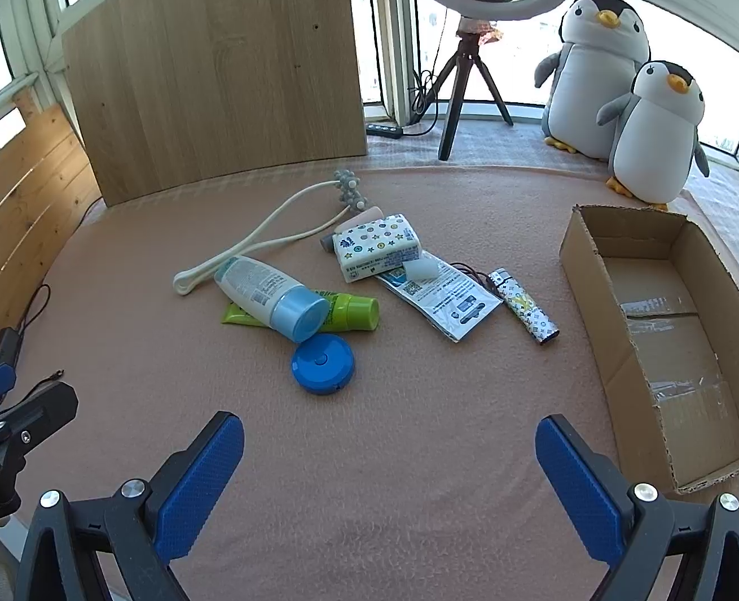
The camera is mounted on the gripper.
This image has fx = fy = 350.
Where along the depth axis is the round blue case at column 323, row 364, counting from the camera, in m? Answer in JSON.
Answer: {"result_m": 0.265}
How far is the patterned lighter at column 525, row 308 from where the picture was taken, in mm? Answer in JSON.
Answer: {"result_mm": 275}
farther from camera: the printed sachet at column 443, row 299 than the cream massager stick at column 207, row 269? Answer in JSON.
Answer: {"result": false}
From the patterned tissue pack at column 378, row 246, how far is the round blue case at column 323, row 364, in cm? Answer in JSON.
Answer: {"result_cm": 11.7}
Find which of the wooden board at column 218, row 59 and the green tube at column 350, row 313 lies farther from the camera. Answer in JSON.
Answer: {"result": "wooden board"}
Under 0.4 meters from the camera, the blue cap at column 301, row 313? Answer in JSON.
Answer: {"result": true}
